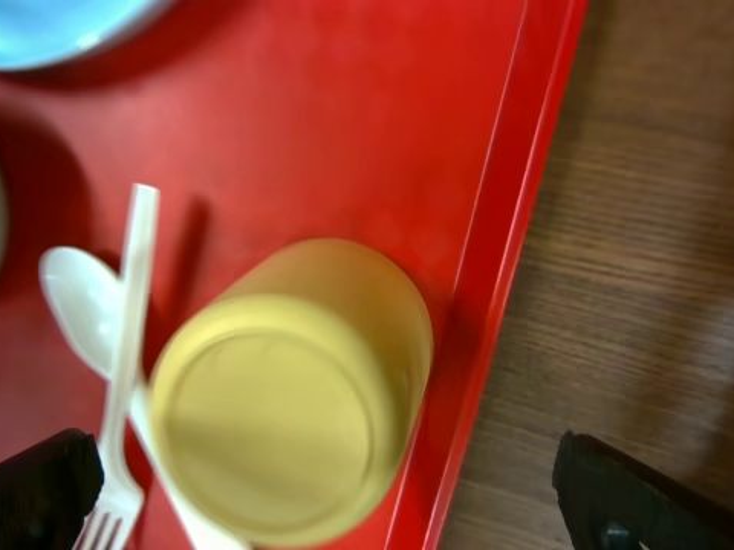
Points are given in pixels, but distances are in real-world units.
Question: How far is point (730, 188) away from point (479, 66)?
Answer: 9.0 cm

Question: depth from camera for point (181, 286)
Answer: 18.8 cm

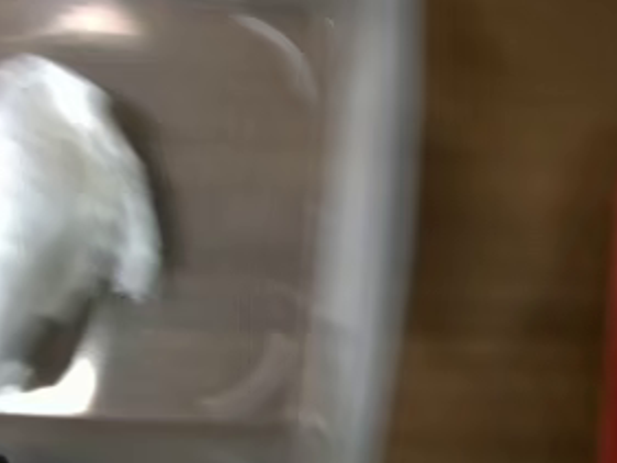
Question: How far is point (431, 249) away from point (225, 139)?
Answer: 8.7 cm

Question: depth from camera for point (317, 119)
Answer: 27.0 cm

